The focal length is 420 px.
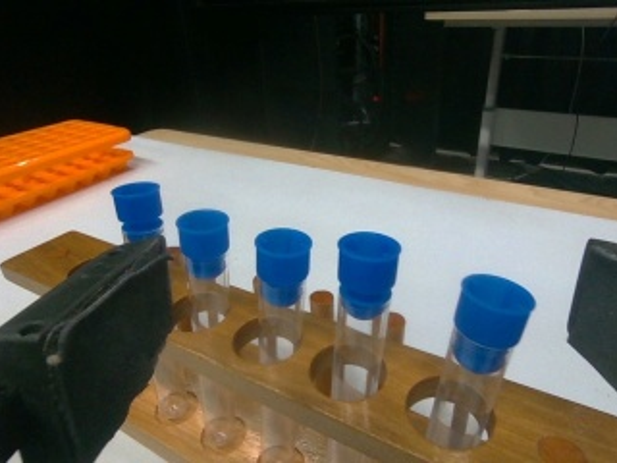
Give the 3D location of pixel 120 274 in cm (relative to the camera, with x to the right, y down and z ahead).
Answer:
(-3.1, 0.7, 7.0)

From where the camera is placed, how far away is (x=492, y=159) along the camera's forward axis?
206.6 cm

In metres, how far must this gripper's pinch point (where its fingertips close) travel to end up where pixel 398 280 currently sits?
0.196

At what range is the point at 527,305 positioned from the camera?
0.284 feet

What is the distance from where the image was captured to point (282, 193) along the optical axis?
1.451ft

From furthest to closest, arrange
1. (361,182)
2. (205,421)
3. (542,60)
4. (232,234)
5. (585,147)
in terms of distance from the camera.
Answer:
1. (542,60)
2. (585,147)
3. (361,182)
4. (232,234)
5. (205,421)

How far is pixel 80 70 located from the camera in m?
1.222

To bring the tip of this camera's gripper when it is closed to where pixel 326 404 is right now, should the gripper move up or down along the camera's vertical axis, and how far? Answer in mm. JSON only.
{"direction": "down", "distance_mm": 41}

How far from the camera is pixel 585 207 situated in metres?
0.412

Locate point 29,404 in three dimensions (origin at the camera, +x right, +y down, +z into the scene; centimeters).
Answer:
(-3.6, 2.3, 5.6)

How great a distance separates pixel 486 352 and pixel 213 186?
41.5 cm

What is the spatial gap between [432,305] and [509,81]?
69.58 inches

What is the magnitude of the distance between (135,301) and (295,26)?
5.289ft

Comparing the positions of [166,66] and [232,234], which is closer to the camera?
[232,234]

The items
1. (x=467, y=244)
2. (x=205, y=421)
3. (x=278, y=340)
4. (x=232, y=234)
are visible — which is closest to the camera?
(x=278, y=340)

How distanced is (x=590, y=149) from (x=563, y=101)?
0.265 m

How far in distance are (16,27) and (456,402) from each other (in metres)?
1.307

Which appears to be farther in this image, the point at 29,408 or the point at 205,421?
the point at 205,421

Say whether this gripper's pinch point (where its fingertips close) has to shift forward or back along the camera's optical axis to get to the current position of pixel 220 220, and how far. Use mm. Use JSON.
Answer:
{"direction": "forward", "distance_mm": 24}

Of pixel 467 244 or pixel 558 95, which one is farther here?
pixel 558 95

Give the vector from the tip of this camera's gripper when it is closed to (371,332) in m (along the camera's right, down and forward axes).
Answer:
(0.003, 0.021, 0.001)

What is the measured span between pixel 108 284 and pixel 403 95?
6.737 feet

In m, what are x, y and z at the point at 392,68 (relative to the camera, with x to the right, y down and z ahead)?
(0.410, -0.794, 2.019)

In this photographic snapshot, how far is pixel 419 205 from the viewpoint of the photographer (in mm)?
398

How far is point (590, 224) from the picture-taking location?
0.347 m

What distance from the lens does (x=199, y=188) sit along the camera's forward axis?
1.541 ft

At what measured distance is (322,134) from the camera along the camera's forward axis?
170.6 cm
